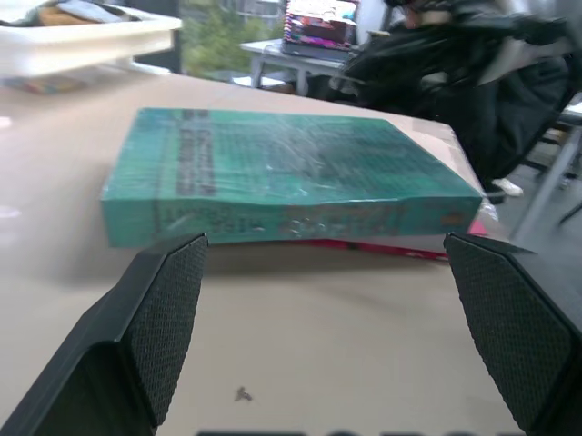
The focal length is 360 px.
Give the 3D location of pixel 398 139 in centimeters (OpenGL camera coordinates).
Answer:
(10.1, 7.6, -33.6)

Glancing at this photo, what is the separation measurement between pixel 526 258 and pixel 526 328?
0.048 feet

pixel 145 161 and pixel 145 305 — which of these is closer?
pixel 145 305

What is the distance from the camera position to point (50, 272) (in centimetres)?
20.3

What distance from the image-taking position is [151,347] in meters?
0.07

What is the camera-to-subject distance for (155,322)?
6.8cm

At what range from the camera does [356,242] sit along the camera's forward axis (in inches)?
10.62

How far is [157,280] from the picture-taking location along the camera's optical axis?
0.229 ft

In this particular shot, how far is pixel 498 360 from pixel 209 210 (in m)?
0.17

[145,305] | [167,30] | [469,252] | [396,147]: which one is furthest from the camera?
[167,30]

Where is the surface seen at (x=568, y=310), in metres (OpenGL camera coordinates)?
(0.048, -0.016, -0.061)

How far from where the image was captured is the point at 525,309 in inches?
2.68

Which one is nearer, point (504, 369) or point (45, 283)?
point (504, 369)

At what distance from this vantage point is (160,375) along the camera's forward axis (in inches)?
2.73

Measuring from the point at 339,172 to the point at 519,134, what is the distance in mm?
823

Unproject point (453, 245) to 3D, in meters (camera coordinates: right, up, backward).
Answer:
(0.045, -0.007, -0.099)

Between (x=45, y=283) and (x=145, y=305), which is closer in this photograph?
(x=145, y=305)

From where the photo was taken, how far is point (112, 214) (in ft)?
0.66

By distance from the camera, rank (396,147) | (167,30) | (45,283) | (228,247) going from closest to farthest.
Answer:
(45,283), (228,247), (396,147), (167,30)

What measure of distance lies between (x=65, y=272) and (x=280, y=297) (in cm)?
12.5

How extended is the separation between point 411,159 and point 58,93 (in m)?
0.49

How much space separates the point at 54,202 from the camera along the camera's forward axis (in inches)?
10.40

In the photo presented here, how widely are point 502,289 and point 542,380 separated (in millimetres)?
19
